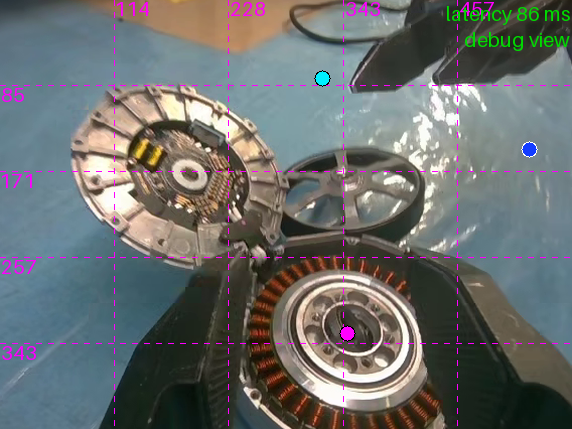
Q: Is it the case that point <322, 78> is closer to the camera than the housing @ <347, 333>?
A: no
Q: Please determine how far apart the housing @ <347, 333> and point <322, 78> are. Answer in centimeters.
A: 31.4 centimetres
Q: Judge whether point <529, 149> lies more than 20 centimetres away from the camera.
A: yes
